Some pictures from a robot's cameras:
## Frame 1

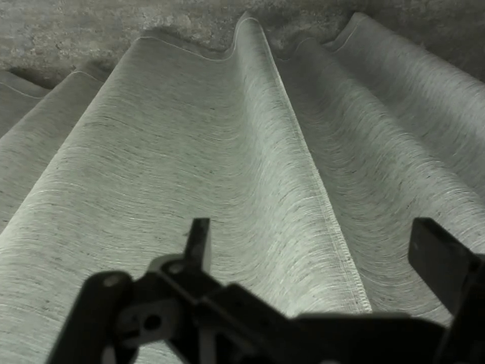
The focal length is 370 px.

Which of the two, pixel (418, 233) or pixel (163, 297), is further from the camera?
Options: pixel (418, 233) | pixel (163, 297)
pixel (418, 233)
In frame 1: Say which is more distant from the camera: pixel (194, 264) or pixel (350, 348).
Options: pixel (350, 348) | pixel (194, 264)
pixel (194, 264)
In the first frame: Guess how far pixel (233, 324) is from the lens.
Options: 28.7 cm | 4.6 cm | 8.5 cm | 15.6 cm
8.5 cm
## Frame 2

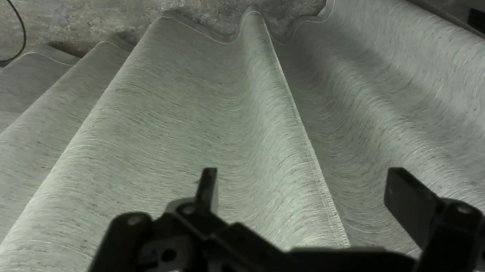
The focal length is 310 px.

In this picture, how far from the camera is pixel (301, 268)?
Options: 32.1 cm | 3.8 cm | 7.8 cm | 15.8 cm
7.8 cm
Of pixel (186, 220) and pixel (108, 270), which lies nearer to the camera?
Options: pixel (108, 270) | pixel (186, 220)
pixel (108, 270)
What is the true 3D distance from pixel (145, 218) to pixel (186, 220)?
1.4 cm.
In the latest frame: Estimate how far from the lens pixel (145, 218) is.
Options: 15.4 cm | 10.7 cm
10.7 cm
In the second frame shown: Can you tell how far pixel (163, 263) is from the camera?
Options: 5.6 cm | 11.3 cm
11.3 cm
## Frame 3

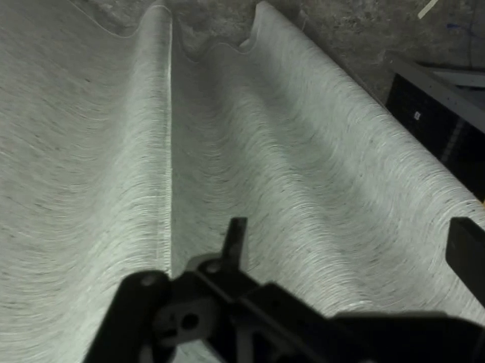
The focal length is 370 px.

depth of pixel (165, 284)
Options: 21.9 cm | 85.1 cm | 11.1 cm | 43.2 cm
11.1 cm
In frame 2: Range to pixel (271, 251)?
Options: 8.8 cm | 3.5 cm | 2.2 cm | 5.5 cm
8.8 cm
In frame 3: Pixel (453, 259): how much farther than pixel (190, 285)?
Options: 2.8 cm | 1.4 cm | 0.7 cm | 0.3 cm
2.8 cm
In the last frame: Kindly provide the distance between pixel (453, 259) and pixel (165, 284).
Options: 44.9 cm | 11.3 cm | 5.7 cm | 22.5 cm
11.3 cm
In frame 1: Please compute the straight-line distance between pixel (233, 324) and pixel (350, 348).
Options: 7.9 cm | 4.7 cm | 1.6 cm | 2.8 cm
2.8 cm
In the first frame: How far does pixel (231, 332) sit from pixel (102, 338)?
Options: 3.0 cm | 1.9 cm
3.0 cm
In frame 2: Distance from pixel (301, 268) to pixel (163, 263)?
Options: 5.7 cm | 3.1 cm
5.7 cm
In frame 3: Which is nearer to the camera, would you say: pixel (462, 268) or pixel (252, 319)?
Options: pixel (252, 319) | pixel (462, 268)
pixel (252, 319)
